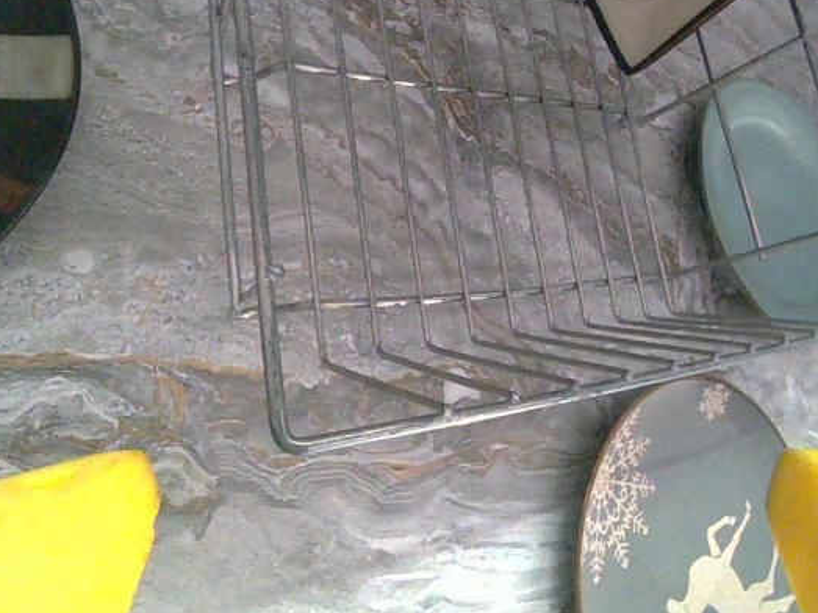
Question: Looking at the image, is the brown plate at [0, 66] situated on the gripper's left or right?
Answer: left

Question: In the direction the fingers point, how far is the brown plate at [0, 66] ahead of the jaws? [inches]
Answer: 6.3

